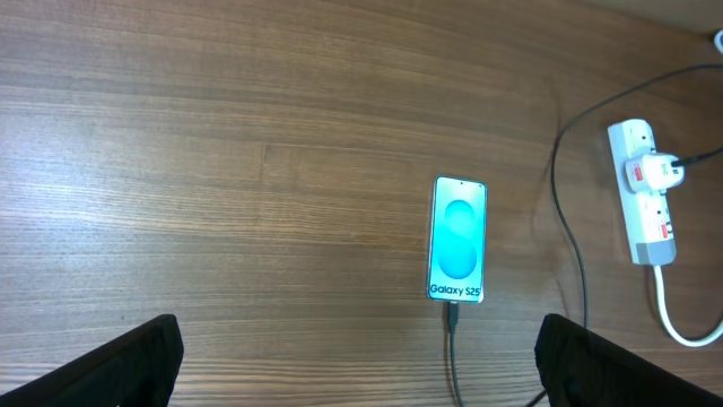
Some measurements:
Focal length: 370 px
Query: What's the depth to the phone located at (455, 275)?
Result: 430 mm
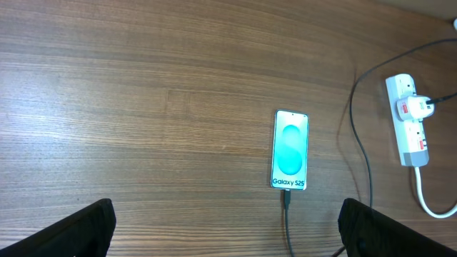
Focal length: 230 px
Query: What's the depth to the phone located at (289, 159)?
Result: 432 mm
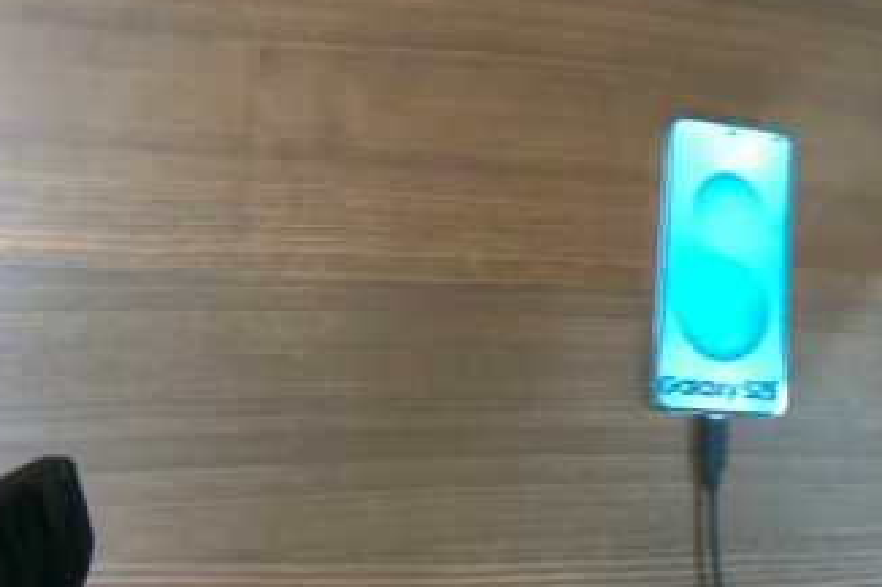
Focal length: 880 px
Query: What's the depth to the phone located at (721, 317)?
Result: 435 mm
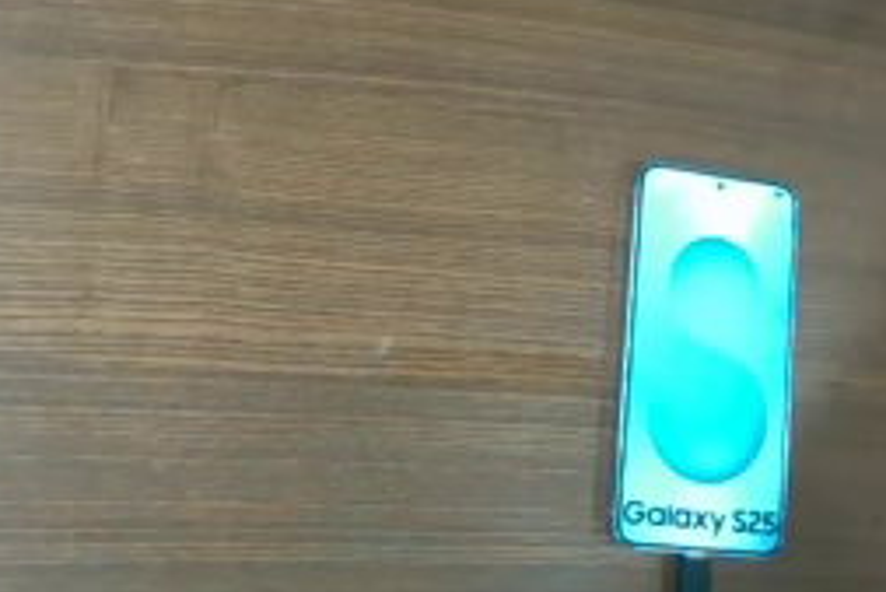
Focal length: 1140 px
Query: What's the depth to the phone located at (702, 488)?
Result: 428 mm
